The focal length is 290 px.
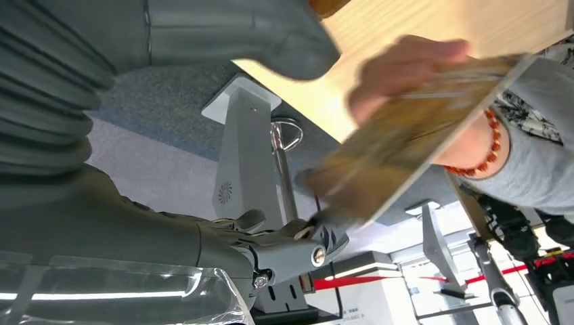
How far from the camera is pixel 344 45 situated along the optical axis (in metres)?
0.379

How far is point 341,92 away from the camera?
1.481ft

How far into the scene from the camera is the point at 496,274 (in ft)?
5.057

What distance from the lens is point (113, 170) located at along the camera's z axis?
183.4 cm

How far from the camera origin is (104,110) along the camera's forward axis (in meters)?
1.397
